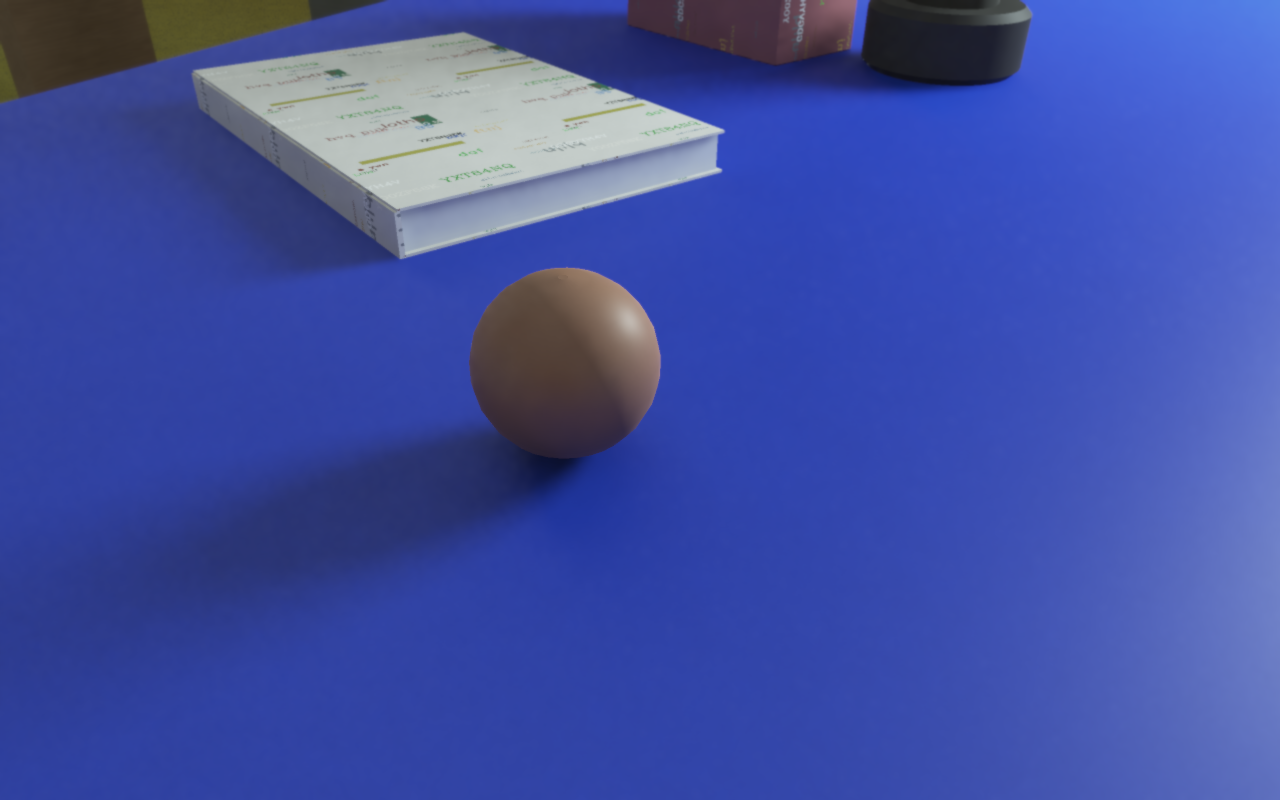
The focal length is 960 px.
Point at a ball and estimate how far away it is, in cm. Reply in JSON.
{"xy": [564, 363], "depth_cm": 19.5}
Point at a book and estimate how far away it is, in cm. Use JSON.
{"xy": [451, 136], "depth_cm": 36.4}
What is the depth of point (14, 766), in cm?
15.2
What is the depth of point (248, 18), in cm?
370.8
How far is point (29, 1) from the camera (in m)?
2.49
